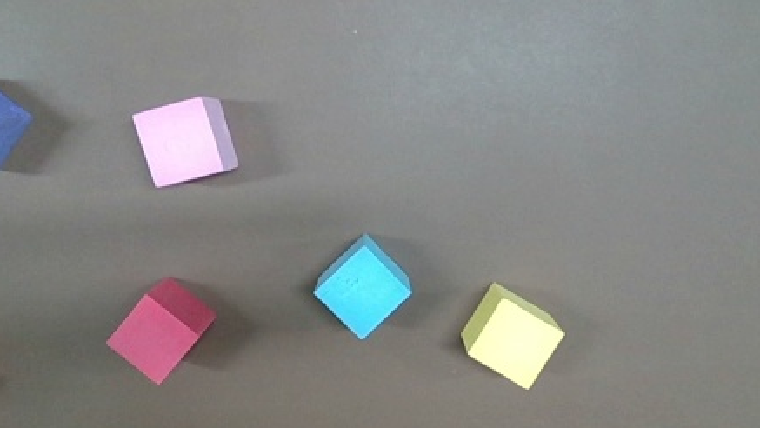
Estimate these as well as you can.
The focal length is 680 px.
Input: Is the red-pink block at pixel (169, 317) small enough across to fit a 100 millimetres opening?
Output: yes
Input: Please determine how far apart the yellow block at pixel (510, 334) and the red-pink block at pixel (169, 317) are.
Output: 291 millimetres
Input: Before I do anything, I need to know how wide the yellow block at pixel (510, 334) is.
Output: 75 millimetres
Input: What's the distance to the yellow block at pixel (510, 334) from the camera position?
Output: 577 millimetres
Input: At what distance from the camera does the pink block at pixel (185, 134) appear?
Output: 548 millimetres
